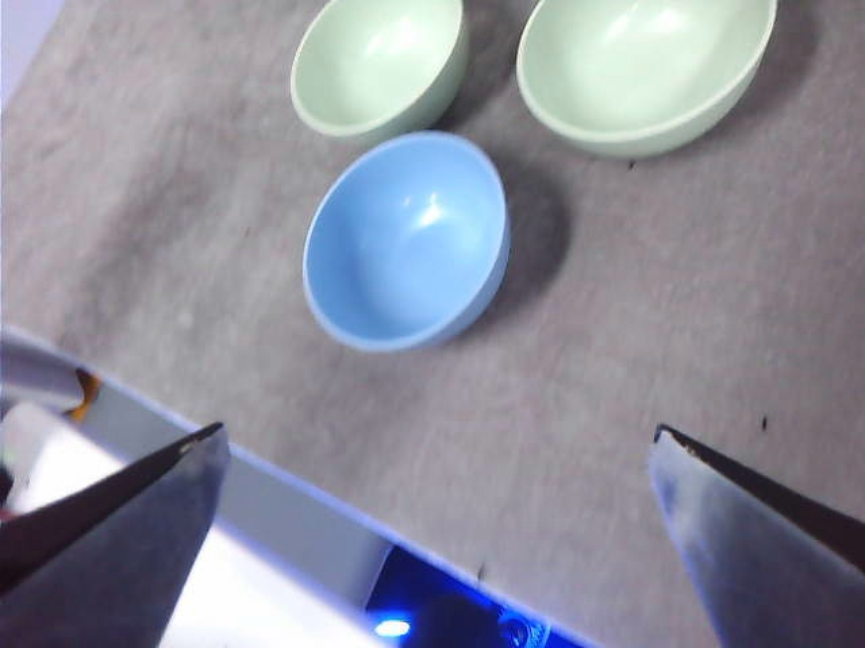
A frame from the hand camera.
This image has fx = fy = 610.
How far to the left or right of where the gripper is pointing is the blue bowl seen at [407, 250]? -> left 2.4 cm
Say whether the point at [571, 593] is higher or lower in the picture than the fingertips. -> lower
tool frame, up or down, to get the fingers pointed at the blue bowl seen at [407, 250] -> down
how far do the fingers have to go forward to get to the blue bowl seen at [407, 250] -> about 29.2 cm
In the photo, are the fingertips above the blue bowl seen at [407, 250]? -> no
